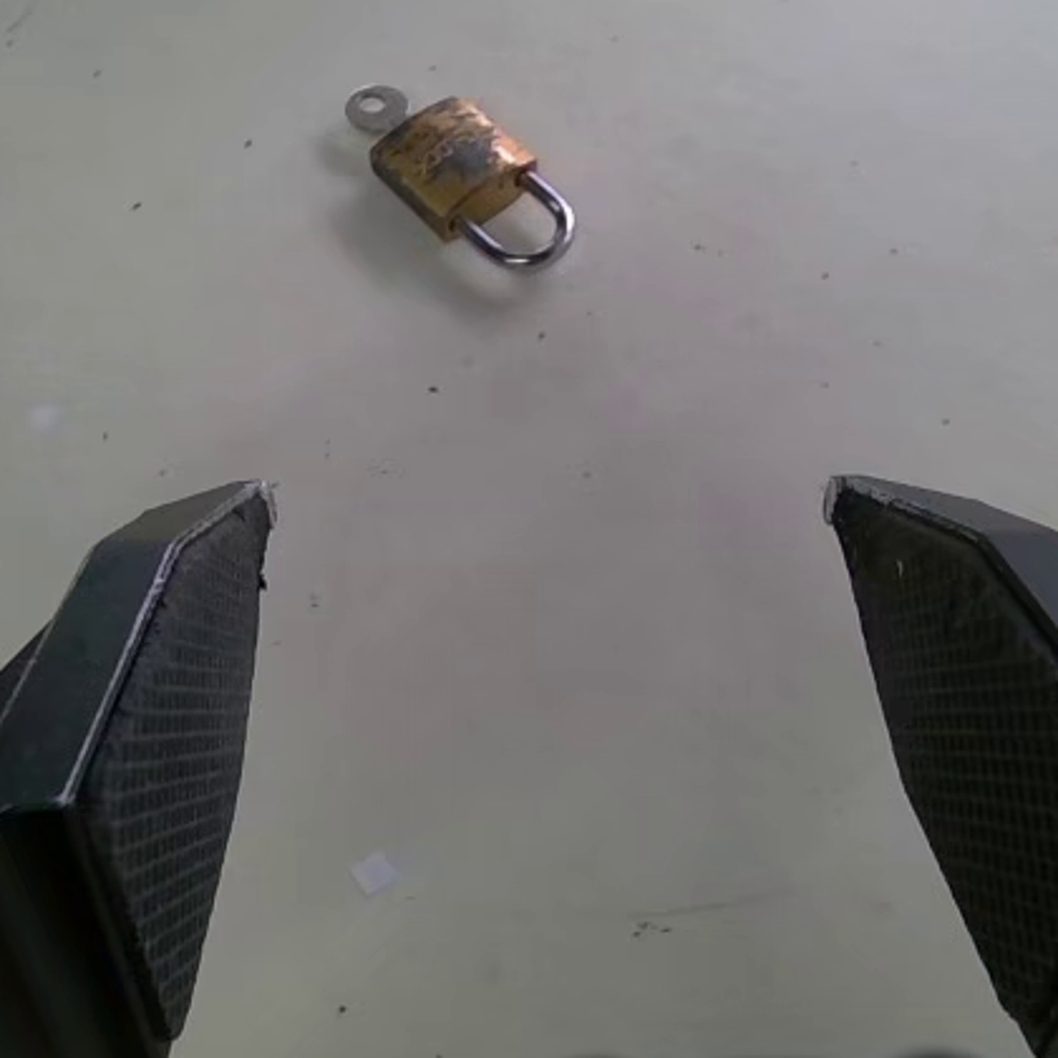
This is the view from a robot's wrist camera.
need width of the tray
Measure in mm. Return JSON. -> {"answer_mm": null}
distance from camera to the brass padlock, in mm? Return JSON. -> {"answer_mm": 173}
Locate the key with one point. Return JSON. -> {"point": [369, 109]}
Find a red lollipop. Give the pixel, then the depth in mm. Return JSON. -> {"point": null, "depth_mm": null}
